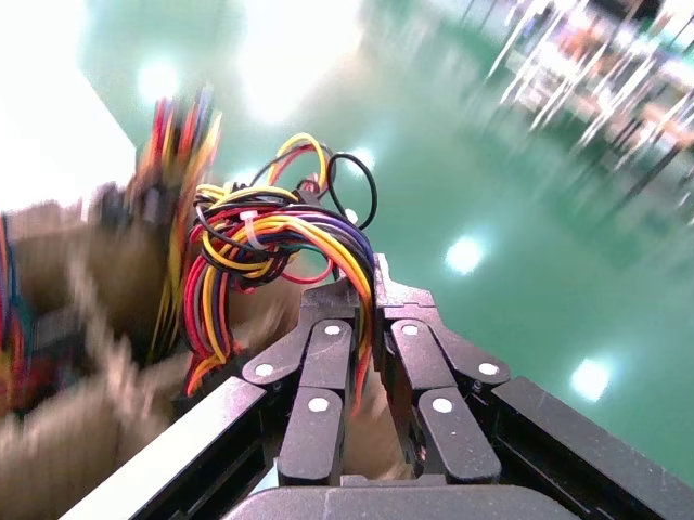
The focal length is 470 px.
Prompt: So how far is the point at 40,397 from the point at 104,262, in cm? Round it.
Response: 8 centimeters

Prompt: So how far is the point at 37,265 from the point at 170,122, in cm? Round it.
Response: 10 centimeters

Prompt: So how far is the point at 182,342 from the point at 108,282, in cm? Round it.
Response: 7 centimeters

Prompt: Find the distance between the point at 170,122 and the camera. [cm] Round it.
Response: 23 centimeters

